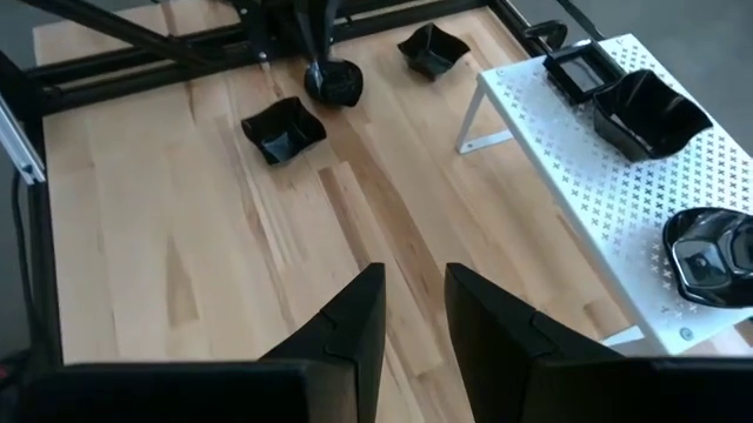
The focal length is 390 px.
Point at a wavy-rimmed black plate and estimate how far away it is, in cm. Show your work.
Pixel: (282, 129)
Edges: (256, 145), (311, 112)
Span in the image = sqrt((311 - 256)^2 + (145 - 112)^2) = 64 px
Physical span: about 8.4 cm
Distance from the camera = focal length * physical span / span in the image = 390 * 8.4 / 64 = 51.2 cm
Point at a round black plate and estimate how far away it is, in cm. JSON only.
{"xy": [706, 259], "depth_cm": 30.9}
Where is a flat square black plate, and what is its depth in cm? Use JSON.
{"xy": [579, 68], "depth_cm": 40.0}
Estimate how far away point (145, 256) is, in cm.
44.9
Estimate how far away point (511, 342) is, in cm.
6.4
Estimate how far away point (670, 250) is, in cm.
31.1
